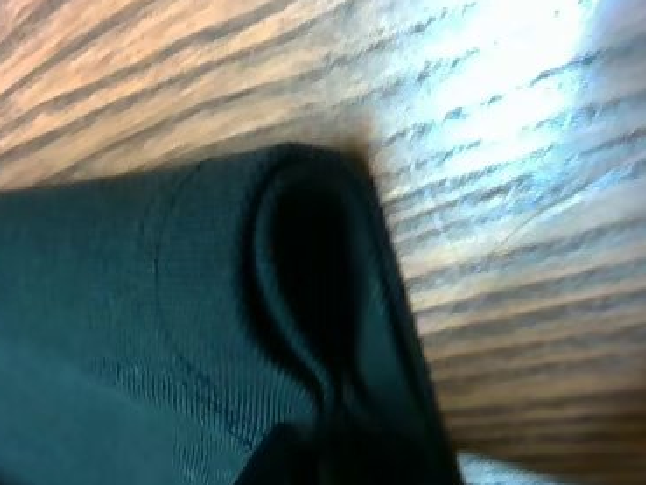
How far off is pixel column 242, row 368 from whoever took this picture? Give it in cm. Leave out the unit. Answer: 10.1
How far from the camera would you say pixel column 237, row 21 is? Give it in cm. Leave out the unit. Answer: 9.1
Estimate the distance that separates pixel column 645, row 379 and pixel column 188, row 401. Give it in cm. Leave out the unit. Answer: 8.0
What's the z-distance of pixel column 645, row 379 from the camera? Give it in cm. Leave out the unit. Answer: 7.6
